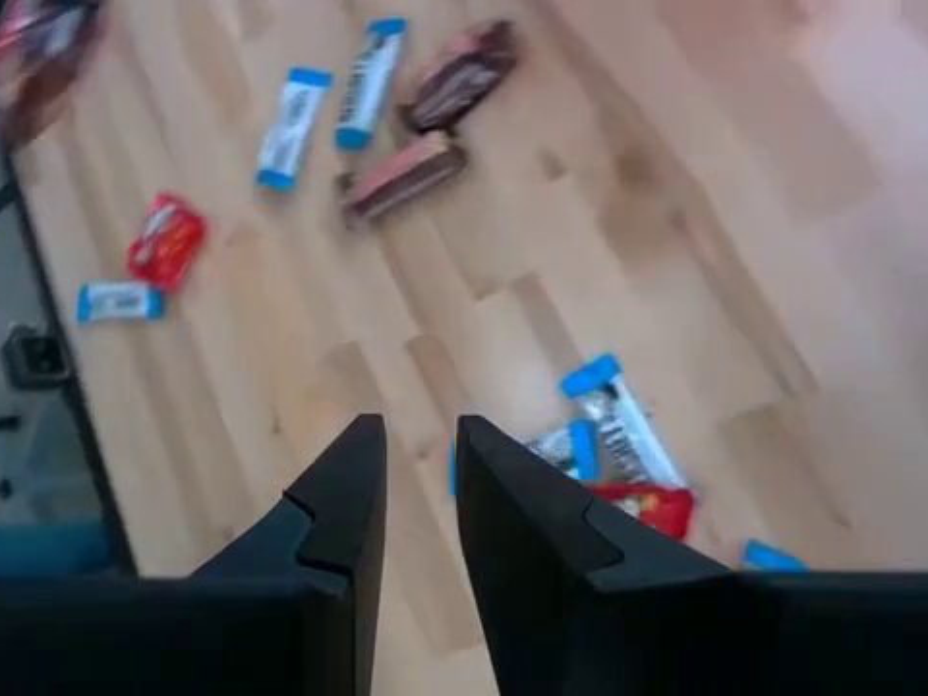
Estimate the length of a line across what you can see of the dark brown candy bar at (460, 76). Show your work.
True size ≈ 4.3 cm
Endpoints: (438, 54), (482, 98)
Size in the image = √((482 − 438)² + (98 − 54)²) = 62 px
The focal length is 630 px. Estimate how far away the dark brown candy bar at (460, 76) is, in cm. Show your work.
Depth = focal length × true size / size in the image = 630 × 4.3 / 62 = 43.7 cm
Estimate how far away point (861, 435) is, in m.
0.317
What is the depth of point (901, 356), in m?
0.311
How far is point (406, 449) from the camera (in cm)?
43.0
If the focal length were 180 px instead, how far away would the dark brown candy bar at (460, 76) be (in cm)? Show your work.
Depth = focal length × true size / size in the image = 180 × 4.3 / 62 = 12.5 cm
